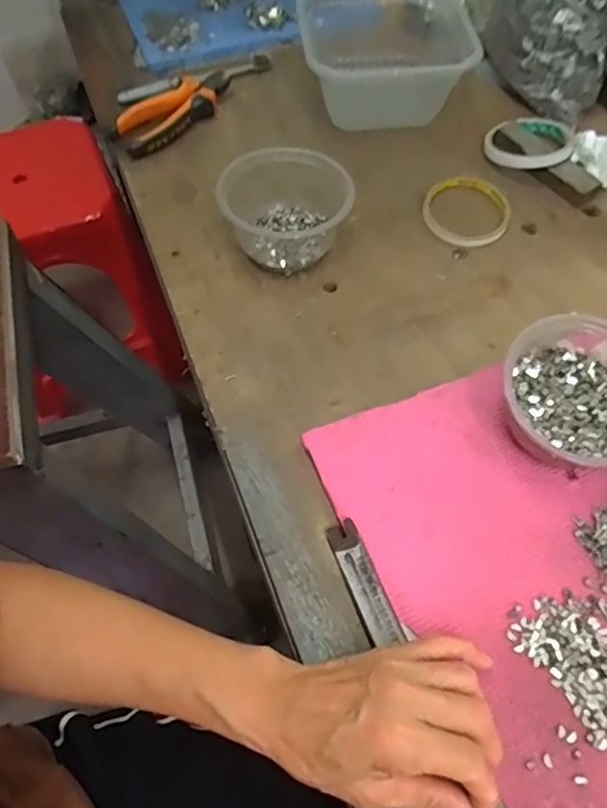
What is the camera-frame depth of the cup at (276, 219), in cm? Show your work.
Edges: (215, 200), (354, 200)
Physical size across the view ≈ 12.5 cm
Apparent size = 354 - 215 = 139 px
Focal length ≈ 580 px
Depth = focal length * physical size / apparent size = 580 * 12.5 / 139 = 52.2 cm
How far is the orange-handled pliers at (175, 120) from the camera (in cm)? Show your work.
Edges: (115, 131), (221, 74)
Physical size across the view ≈ 13.1 cm
Apparent size = sqrt((221 - 115)^2 + (131 - 74)^2) = 120 px
Depth = focal length * physical size / apparent size = 580 * 13.1 / 120 = 63.3 cm
